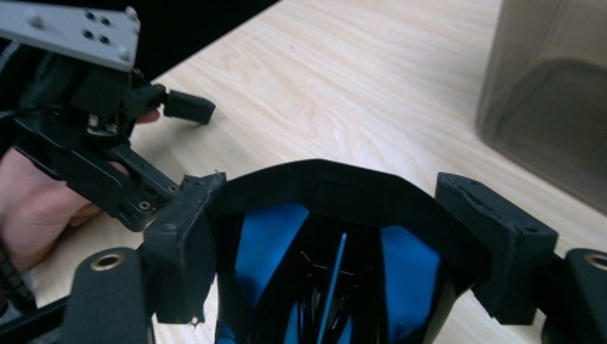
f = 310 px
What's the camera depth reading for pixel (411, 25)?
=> Around 32.4 centimetres.
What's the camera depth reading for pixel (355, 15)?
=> Around 35.4 centimetres.
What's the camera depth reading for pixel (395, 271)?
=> Around 7.3 centimetres.
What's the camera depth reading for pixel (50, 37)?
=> Around 14.8 centimetres.
